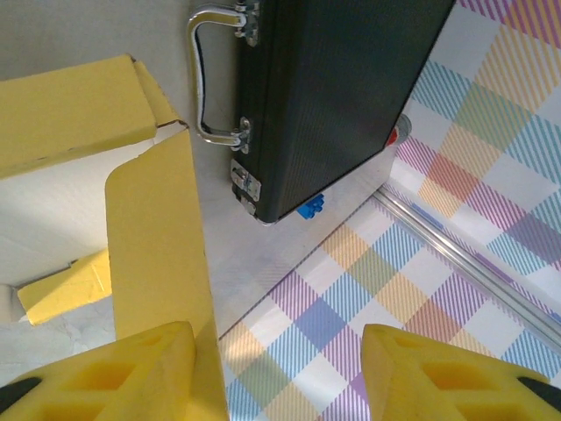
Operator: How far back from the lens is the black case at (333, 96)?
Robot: Roughly 263 millimetres.
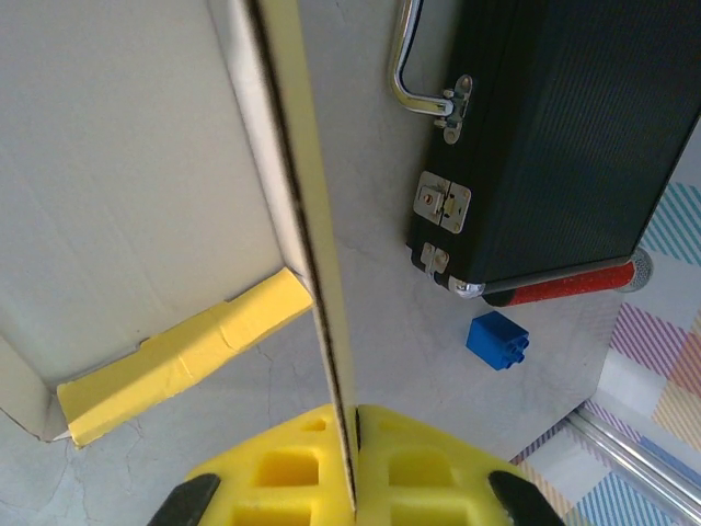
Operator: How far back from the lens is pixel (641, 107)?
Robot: Roughly 258 millimetres.
